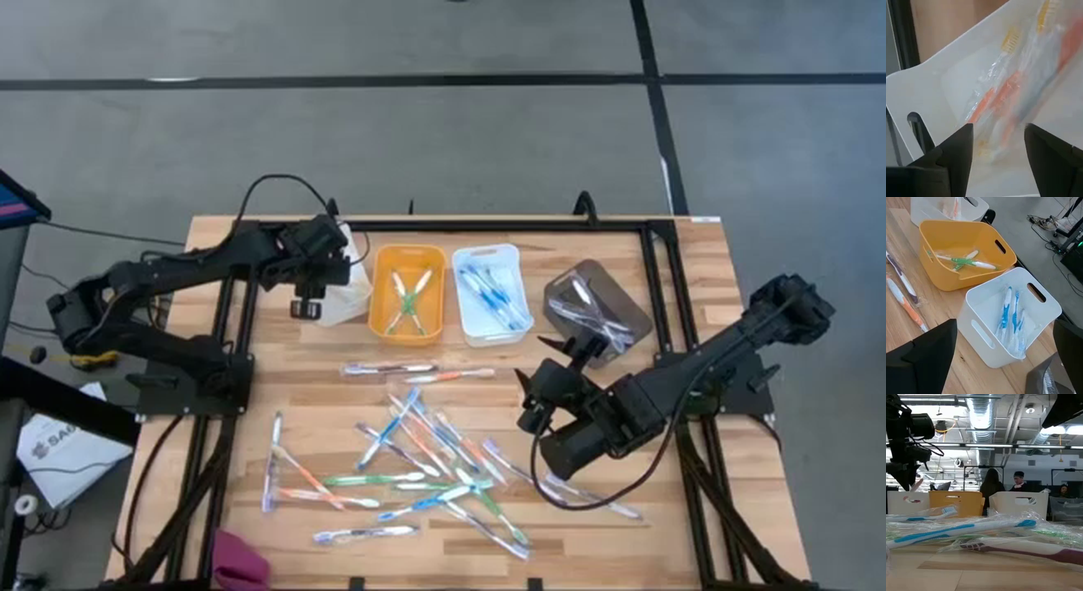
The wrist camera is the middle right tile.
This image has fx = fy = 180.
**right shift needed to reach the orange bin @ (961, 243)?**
No.

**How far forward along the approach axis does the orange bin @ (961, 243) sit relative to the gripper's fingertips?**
38.9 centimetres.

